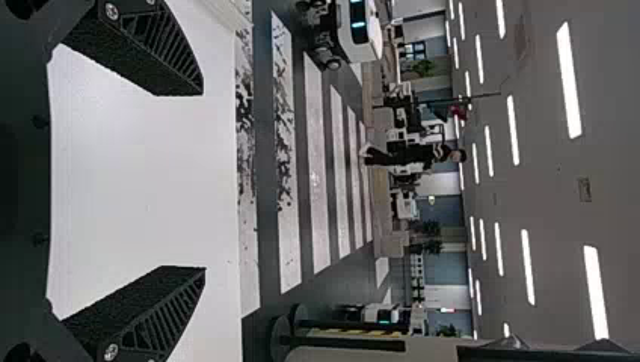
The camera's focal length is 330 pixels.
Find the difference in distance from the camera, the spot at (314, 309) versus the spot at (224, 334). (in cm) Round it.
It's 253 cm deeper.
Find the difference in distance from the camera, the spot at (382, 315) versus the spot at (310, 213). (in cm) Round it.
It's 59 cm deeper.
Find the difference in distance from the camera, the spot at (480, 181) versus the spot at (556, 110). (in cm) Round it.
It's 551 cm deeper.
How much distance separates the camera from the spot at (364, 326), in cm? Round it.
248 cm.
